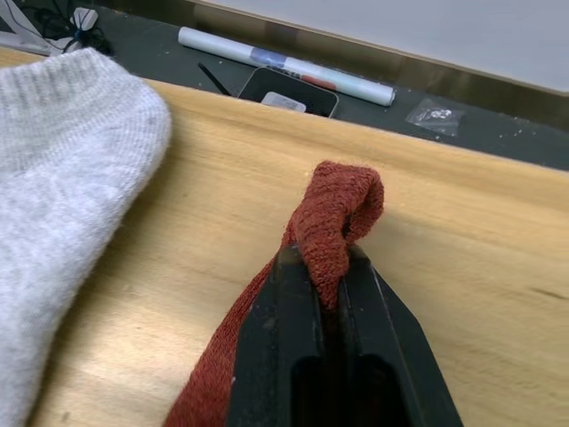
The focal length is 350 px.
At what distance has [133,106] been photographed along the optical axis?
13.4 centimetres

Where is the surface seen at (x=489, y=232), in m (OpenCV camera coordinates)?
(0.070, 0.008, 0.118)

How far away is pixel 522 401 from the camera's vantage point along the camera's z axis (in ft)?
0.307

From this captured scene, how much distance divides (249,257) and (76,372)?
0.198ft

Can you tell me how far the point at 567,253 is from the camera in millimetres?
113

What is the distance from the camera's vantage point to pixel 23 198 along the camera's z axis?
11.2cm

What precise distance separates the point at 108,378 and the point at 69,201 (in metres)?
0.057

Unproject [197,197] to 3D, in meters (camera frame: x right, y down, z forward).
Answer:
(-0.031, -0.004, 0.125)

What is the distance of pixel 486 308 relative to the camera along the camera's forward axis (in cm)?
10.6

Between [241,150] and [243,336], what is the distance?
0.086 m

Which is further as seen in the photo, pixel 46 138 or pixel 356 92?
pixel 356 92

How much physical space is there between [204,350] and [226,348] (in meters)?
0.011

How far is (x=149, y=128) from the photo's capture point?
128 mm

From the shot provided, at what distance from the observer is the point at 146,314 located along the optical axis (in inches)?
4.22

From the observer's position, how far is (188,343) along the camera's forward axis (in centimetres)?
10.3

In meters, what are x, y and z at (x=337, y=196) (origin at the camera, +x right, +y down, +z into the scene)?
(0.012, -0.003, 0.082)

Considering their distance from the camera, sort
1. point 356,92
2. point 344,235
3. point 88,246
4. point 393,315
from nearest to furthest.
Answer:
point 393,315, point 344,235, point 88,246, point 356,92

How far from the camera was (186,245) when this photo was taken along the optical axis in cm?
11.7

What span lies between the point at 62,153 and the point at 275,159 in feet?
0.250

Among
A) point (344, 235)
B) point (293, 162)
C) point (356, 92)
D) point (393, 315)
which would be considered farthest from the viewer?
point (356, 92)

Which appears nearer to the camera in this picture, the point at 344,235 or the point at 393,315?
the point at 393,315

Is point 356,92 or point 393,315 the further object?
point 356,92

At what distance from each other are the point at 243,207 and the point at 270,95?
0.769 metres
